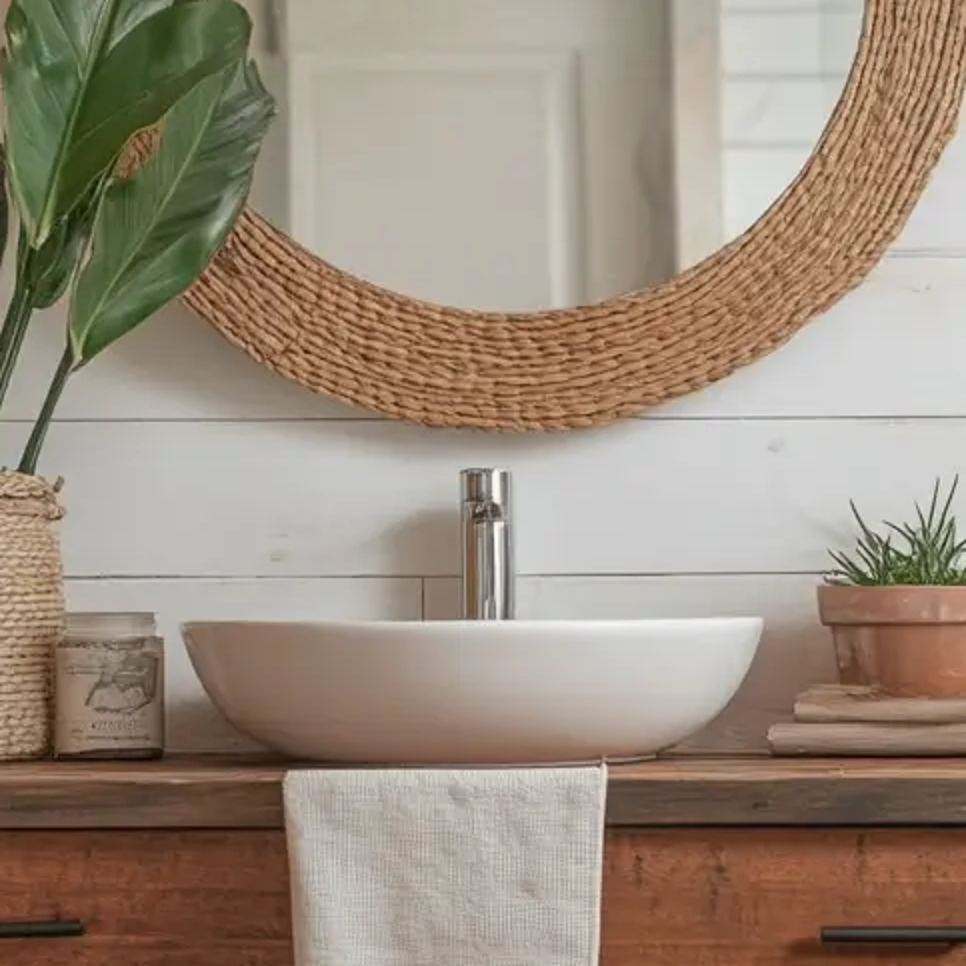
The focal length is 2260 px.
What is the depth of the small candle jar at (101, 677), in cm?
175.0
